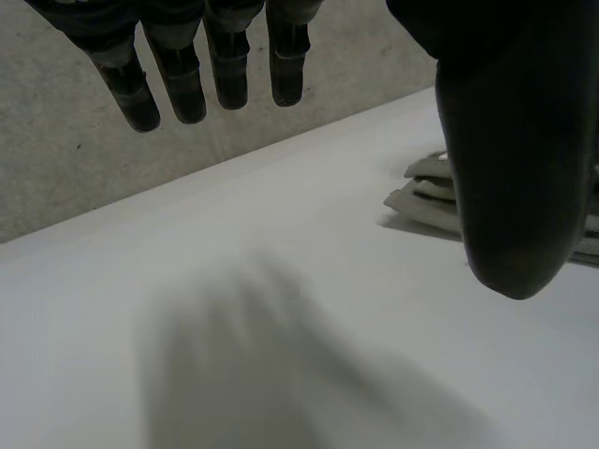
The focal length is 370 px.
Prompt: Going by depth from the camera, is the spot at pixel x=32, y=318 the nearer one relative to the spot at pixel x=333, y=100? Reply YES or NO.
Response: YES.

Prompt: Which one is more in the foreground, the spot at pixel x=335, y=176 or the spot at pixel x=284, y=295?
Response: spot at pixel x=284, y=295

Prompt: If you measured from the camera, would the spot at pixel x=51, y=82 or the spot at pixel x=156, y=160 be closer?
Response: spot at pixel x=51, y=82

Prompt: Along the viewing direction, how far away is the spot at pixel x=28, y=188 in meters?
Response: 0.551

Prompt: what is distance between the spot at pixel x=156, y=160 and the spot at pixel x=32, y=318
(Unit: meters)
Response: 0.343

